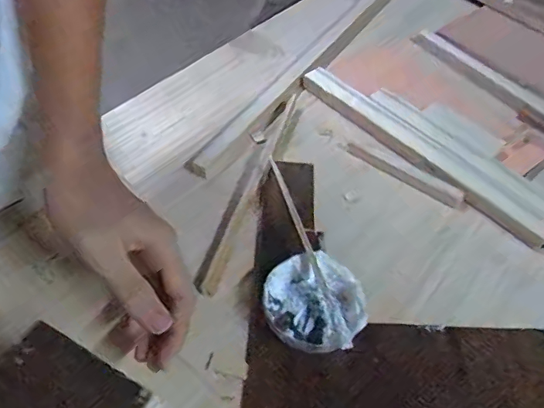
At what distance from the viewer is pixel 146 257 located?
0.314m

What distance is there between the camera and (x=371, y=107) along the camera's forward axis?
22.07 inches

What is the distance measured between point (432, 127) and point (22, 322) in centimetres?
46.7

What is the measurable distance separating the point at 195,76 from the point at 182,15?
129 millimetres

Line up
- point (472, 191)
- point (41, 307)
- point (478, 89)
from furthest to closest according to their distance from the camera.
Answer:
point (478, 89) → point (472, 191) → point (41, 307)

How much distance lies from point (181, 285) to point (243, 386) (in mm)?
107

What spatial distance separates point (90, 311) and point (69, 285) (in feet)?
0.101

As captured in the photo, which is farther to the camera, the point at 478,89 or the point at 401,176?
the point at 478,89

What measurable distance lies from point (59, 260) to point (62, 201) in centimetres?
14.5

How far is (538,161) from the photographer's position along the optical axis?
57.8 centimetres

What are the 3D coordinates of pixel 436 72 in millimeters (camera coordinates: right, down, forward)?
(260, -209, 720)

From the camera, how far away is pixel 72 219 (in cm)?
30.6

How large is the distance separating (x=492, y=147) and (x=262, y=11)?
0.385m

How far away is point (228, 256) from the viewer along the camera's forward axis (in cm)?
44.0

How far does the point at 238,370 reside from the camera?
379 mm

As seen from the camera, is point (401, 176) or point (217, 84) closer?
point (401, 176)

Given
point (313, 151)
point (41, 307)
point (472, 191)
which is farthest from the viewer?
point (313, 151)

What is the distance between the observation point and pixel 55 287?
1.398ft

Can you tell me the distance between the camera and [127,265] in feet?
0.978

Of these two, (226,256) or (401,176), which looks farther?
(401,176)

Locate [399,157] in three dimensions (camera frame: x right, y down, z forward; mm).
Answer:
(148, -54, 528)

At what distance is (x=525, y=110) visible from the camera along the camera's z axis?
0.592m

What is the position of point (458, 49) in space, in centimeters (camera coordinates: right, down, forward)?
(27.1, -22.4, 65.7)
